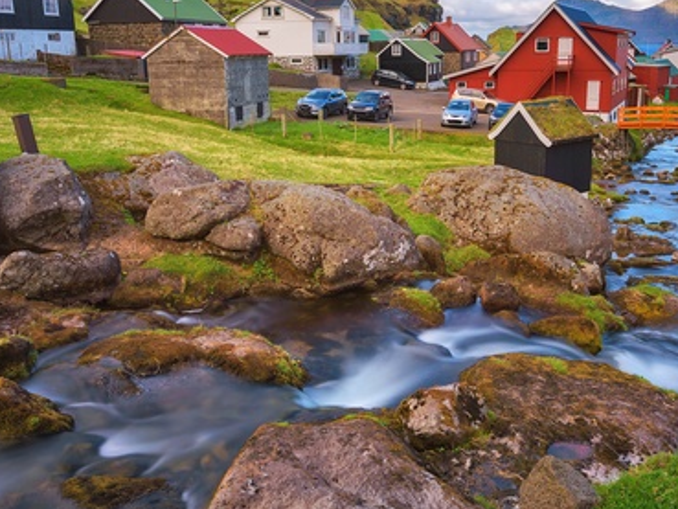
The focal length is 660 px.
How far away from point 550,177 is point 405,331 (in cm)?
1202

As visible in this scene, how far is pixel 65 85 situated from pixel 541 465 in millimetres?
41998

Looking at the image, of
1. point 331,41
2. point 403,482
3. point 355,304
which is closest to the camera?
point 403,482

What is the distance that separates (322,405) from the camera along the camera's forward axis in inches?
528

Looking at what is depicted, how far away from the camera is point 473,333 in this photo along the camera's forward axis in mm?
16845

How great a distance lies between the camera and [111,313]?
55.1ft

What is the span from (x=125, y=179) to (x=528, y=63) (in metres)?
39.8

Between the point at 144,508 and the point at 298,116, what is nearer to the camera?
the point at 144,508

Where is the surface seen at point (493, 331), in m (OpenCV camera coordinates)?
(3.96, 1.94, 16.85)

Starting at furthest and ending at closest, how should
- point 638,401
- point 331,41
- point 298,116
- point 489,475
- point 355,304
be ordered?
point 331,41 > point 298,116 > point 355,304 > point 638,401 > point 489,475

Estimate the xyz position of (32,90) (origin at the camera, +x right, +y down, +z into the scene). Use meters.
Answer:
(-17.95, -9.70, 39.74)

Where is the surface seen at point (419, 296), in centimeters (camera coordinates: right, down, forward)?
(223, 112, 1803)

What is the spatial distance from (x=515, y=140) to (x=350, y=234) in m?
10.4

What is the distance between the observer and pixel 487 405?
11.6 m

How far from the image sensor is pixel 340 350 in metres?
15.9

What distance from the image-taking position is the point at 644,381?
13.0 meters

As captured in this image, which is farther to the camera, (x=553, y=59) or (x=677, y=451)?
(x=553, y=59)

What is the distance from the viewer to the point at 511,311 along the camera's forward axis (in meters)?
17.6

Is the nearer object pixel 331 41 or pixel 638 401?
pixel 638 401

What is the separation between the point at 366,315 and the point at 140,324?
18.5 ft

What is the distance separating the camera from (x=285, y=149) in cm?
3708

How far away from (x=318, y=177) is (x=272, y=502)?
2025 centimetres

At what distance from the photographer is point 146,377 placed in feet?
44.9
